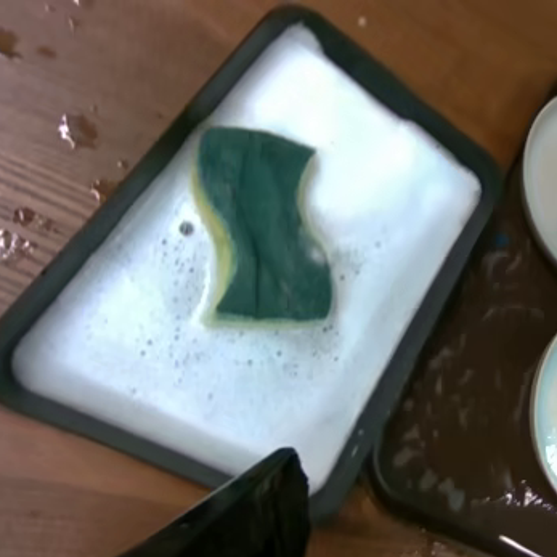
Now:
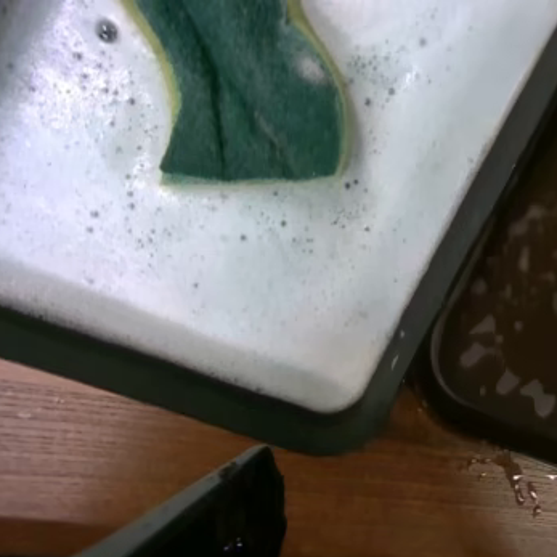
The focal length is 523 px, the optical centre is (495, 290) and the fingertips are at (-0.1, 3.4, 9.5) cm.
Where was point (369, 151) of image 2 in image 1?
[341, 308]
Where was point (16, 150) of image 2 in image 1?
[108, 297]
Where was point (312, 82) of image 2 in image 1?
[317, 262]
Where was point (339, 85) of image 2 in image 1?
[329, 266]
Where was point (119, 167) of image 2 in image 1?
[173, 311]
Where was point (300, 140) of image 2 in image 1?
[307, 296]
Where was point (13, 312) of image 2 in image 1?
[73, 410]
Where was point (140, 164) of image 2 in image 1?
[188, 309]
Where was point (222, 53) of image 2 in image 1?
[265, 244]
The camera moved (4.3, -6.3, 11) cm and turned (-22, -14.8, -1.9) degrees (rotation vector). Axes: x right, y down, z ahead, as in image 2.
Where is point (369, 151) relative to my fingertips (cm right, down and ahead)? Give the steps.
Same point in image 1: (341, 308)
Lens distortion: small
With the camera's turn undone = (341, 308) rotated by (22, 14.8, 1.9) degrees = (480, 99)
Shift in x = 480 - 369 = 111 px
Pixels from centre = 480 - 495 = -15 px
Depth = (focal length * move right - pixels from centre * move ahead) / shift = (523 * 4.3 - (-15) * 11) / 111 = (2248.9 - (-165)) / 111 = 2413.9 / 111 = 21.7 cm
Right of the camera = (x - centre x) * depth / focal length = (369 - 495) * 21.7 / 523 = -5.2 cm
Down from the camera = (y - centre y) * depth / focal length = (151 - 290) * 21.7 / 523 = -5.8 cm
Offset = (right, down, depth) - fingertips = (-5.2, -5.8, 21.7) - (-0.1, 3.4, 9.5) = (-5.1, -9.2, 12.2) cm
Between the fingers? no
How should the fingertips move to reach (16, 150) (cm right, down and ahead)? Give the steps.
Same point in image 1: (108, 297)
Lens distortion: small
With the camera's turn undone = (108, 297) rotated by (22, 14.8, 1.9) degrees = (272, 90)
Shift in x = 272 - 16 = 256 px
Pixels from centre = 272 - 495 = -223 px
Depth = (focal length * move right - pixels from centre * move ahead) / shift = (523 * 4.3 - (-223) * 11) / 256 = (2248.9 - (-2453)) / 256 = 4701.9 / 256 = 18.4 cm
Right of the camera: about -17.1 cm
Down from the camera: about -5.0 cm
Offset = (right, down, depth) - fingertips = (-17.1, -5.0, 18.4) - (-0.1, 3.4, 9.5) = (-17.0, -8.4, 8.9) cm
Between the fingers? no
